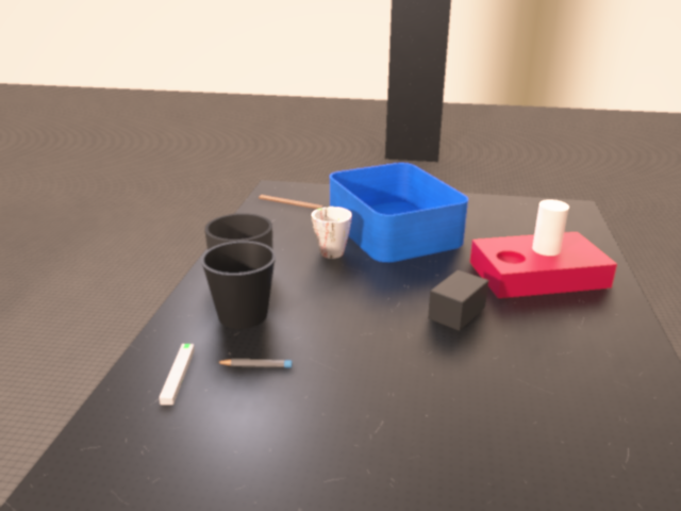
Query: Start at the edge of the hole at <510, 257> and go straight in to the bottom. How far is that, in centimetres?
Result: 0.9 centimetres.
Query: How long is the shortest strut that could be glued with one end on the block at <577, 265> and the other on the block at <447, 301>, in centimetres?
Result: 3.5 centimetres.
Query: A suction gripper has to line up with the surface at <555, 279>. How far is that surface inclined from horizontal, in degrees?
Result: 90 deg.
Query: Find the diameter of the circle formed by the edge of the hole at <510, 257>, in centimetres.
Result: 4.1 centimetres.
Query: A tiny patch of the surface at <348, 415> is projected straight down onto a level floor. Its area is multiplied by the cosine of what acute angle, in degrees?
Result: 0 deg.
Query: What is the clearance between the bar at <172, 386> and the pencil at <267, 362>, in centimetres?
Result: 3.2 centimetres.
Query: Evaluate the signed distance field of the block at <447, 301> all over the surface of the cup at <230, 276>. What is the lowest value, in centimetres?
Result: 20.0 centimetres.
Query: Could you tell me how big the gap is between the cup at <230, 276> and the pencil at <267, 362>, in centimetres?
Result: 7.0 centimetres.
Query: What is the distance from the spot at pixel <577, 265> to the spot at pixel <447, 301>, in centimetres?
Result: 21.6 centimetres.
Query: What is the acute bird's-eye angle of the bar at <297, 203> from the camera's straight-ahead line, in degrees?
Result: 66 deg.
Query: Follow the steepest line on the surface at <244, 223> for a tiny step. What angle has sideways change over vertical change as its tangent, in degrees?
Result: 1 deg.
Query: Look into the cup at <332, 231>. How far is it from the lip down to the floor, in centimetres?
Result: 5.7 centimetres.
